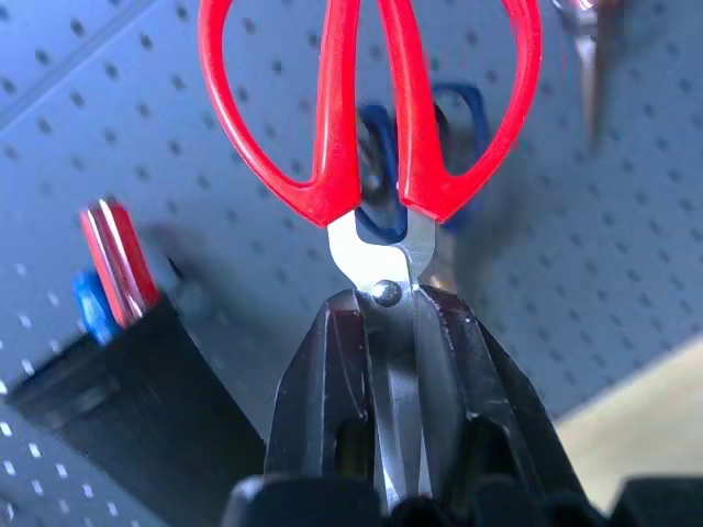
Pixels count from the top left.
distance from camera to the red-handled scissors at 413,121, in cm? Around 9.3 cm.
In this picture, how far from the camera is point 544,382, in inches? Approximately 12.4 in.
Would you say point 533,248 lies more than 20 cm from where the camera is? Yes
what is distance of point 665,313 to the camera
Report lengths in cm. It's about 30.2 cm away.
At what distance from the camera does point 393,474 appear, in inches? Looks like 3.6 in.
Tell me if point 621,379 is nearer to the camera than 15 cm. No
